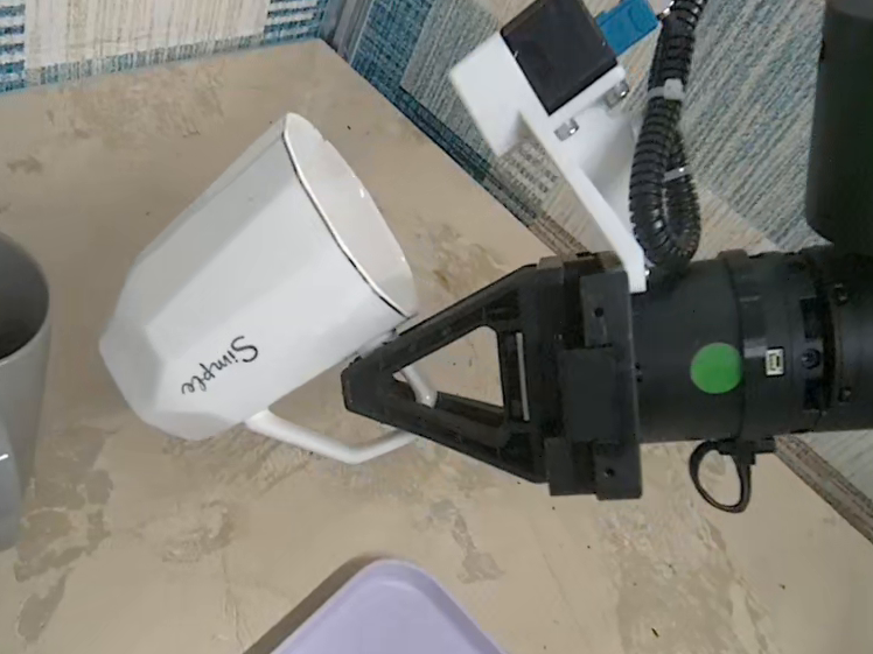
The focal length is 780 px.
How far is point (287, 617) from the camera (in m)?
0.405
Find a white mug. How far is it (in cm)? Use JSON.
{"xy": [265, 289], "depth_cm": 26.8}
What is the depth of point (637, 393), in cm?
23.4
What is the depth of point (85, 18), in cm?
61.7
